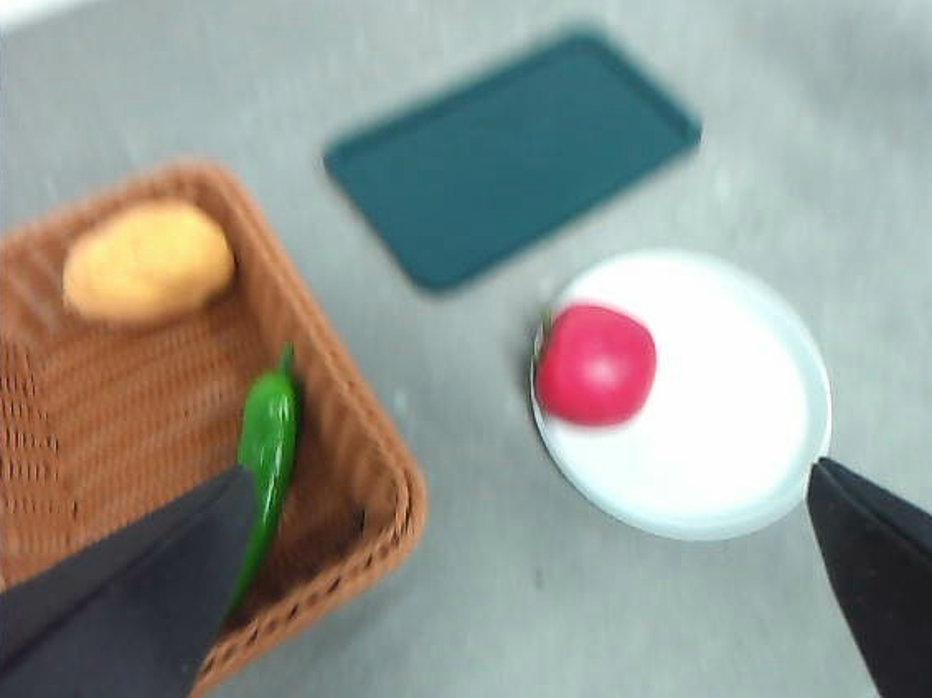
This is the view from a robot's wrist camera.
Question: What 3D move in camera directions (left/right, up/down, forward/back) takes the wicker basket located at (117, 418) to the position of the tomato located at (594, 375)? Roughly is fine.
Answer: 28 centimetres to the right, 3 centimetres up, 3 centimetres back

Question: Please say whether the white plate located at (711, 462) appears left or right of the green pepper in the photo.
Answer: right

Question: Would the fingertips stop short of being level with the white plate located at (711, 462) if the gripper moved 71 centimetres the way it points?
Answer: no

